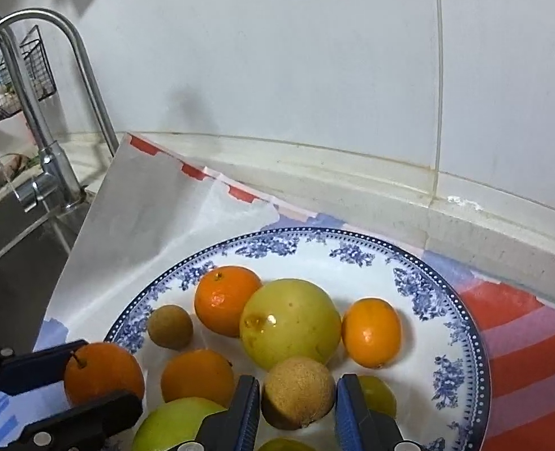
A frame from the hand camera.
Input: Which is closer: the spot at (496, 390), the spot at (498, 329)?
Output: the spot at (496, 390)
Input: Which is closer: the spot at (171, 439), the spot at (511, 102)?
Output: the spot at (171, 439)
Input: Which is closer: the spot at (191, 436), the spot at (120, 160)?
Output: the spot at (191, 436)
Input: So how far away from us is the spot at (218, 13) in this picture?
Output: 238mm
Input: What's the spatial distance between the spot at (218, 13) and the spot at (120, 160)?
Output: 138mm
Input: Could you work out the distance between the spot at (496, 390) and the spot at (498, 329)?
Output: 39mm
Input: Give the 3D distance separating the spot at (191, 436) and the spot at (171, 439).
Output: 8mm
